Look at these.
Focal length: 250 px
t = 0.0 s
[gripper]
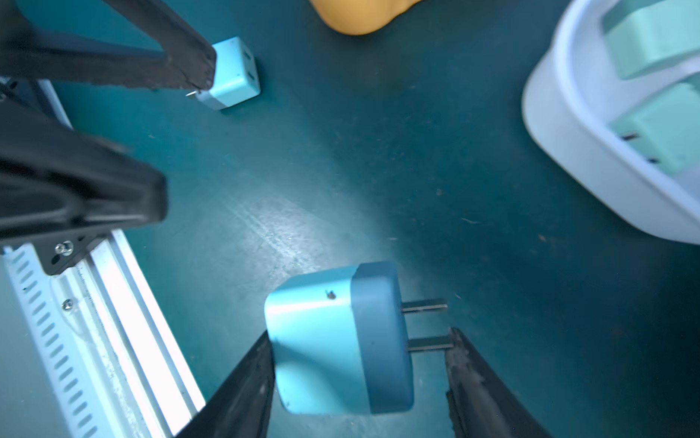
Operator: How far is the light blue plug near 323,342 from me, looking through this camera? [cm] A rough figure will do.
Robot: 8 cm
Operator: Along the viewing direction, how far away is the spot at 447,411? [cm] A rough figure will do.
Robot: 19 cm
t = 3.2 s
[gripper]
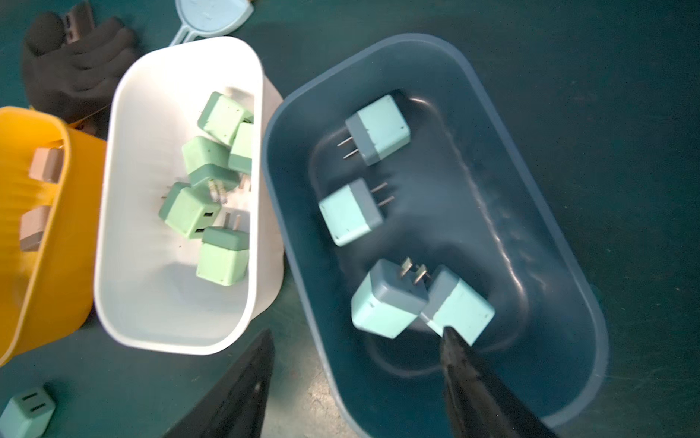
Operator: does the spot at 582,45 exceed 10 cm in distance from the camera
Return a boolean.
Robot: true
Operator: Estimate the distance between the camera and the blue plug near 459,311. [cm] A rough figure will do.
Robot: 19 cm
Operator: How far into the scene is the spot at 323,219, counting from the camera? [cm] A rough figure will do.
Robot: 24 cm
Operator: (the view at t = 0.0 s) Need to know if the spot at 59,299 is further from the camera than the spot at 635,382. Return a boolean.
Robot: true
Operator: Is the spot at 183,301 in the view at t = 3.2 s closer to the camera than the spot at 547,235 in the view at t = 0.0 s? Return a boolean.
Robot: false
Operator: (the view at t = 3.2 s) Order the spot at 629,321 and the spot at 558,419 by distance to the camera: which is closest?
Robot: the spot at 558,419
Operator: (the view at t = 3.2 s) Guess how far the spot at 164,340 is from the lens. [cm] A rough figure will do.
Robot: 21 cm
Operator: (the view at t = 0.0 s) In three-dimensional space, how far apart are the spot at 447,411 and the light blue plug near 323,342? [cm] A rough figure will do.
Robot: 16 cm
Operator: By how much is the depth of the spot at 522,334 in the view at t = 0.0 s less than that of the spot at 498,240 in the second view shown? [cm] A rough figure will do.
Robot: 3 cm
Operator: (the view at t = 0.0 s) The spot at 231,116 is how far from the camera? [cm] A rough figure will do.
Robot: 23 cm
